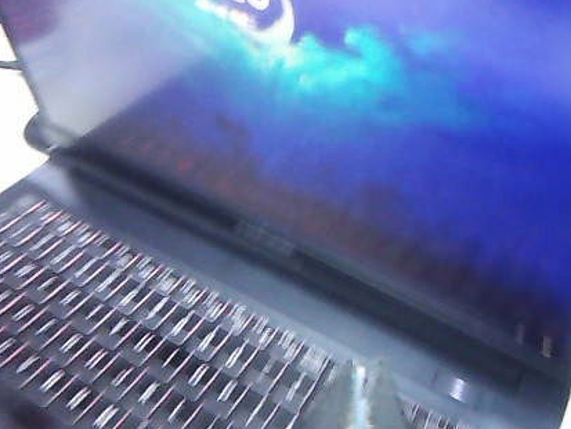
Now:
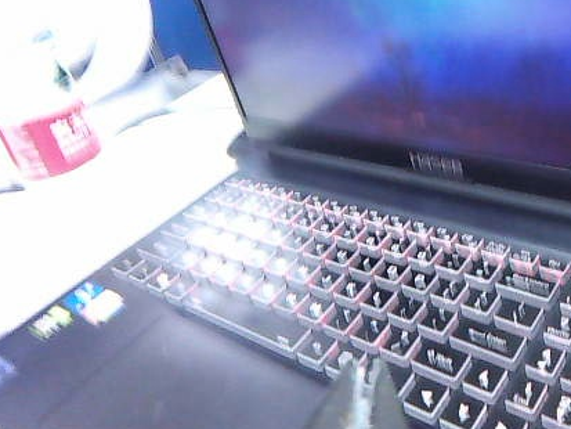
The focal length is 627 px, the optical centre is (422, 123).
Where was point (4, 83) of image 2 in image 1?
out of view
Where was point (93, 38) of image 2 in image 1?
out of view
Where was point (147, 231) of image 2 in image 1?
out of view
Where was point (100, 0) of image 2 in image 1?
out of view
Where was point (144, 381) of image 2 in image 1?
out of view
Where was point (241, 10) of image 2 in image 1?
[44, 21]
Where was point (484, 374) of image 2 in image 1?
out of view
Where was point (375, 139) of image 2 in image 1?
[200, 194]
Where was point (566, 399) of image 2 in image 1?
out of view
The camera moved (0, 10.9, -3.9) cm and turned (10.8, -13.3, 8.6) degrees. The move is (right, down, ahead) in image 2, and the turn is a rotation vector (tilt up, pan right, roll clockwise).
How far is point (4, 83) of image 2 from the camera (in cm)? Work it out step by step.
Match in image 1: out of view, so can't triangulate
Estimated depth ≈ 44.3 cm
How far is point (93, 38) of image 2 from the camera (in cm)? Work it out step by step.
Match in image 1: out of view, so can't triangulate
Estimated depth ≈ 66.5 cm
